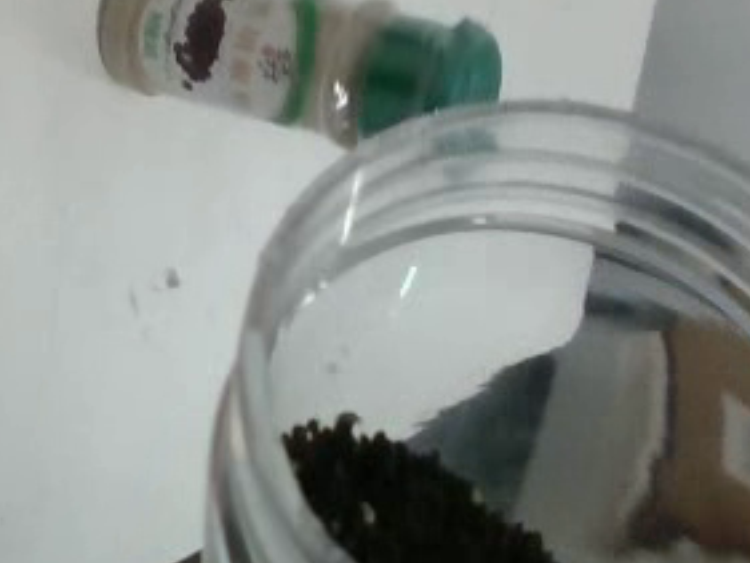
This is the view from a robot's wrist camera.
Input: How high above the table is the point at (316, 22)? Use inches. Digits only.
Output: 2.5
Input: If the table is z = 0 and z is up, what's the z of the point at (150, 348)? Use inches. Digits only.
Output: 0.0
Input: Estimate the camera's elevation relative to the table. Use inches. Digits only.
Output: 10.5
